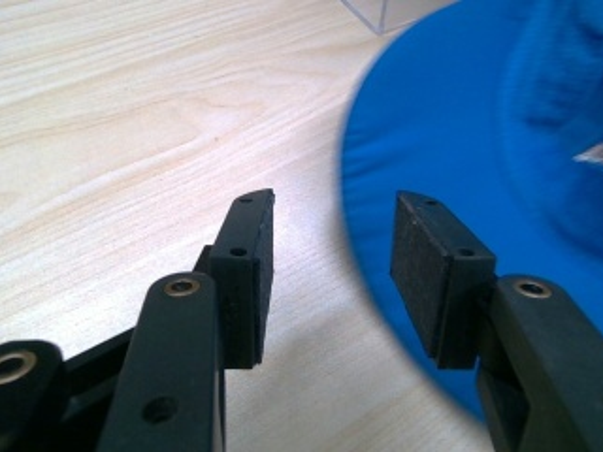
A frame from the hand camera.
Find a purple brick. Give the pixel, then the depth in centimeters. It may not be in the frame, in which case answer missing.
missing

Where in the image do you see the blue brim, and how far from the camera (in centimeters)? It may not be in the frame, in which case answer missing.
[549, 142], 15 cm

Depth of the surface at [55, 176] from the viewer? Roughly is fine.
17 cm

